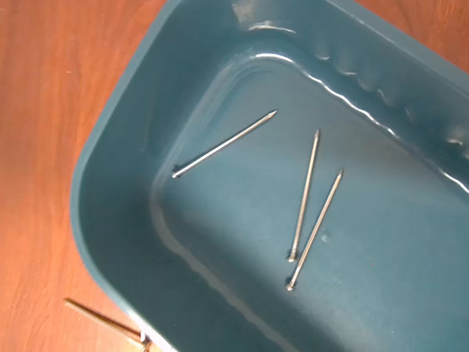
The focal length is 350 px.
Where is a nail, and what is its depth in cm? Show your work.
Position in the image: (270, 114)
Endpoints: (171, 177), (276, 111)
Apparent size = sqrt((276 - 171)**2 + (177 - 111)**2) = 124 px
Real size ~ 7.6 cm
Depth = focal length * real size / apparent size = 350 * 7.6 / 124 = 21.5 cm
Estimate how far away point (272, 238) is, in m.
0.21
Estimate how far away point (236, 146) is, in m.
0.21
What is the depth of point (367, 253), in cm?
20.0
